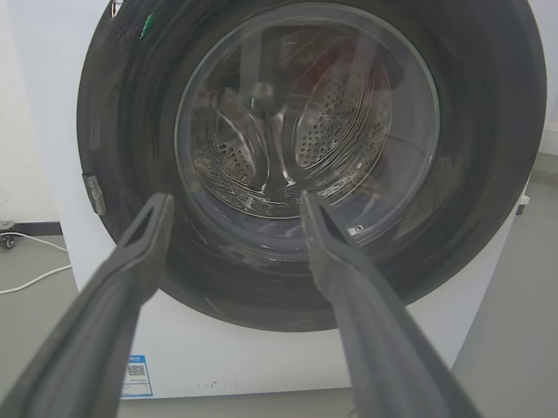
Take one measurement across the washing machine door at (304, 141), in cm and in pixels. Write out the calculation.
True size ≈ 48.8 cm
Endpoints: (78, 141), (539, 141)
Size in the image = 539 − 78 = 461 px
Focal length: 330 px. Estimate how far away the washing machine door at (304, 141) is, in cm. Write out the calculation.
Depth = focal length × true size ÷ size in the image = 330 × 48.8 ÷ 461 = 34.9 cm
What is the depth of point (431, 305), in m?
0.503
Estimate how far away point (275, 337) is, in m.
0.515
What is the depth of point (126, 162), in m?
0.355
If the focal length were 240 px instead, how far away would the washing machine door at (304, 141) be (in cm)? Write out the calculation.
Depth = focal length × true size ÷ size in the image = 240 × 48.8 ÷ 461 = 25.4 cm
